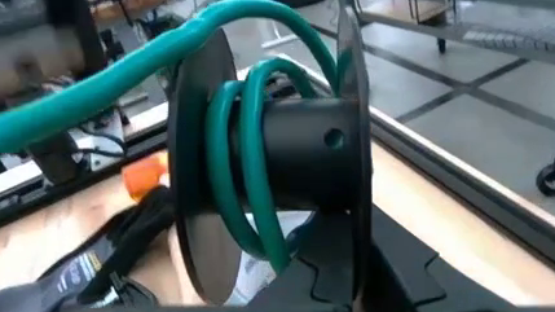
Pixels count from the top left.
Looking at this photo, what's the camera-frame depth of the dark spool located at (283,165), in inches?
4.0in
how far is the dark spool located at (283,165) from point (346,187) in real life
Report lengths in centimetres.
1.6cm
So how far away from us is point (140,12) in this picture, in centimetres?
199.4cm
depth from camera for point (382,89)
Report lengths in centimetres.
227.8cm
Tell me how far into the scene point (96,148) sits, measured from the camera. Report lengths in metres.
0.647m
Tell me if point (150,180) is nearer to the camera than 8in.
no
